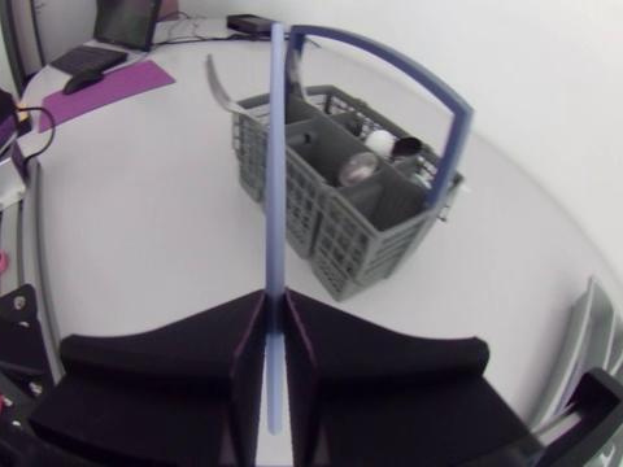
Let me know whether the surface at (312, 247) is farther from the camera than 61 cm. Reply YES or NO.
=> NO.
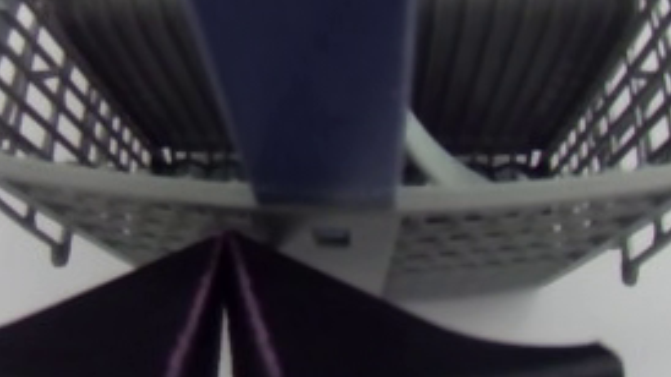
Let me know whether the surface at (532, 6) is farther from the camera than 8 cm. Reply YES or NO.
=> YES.
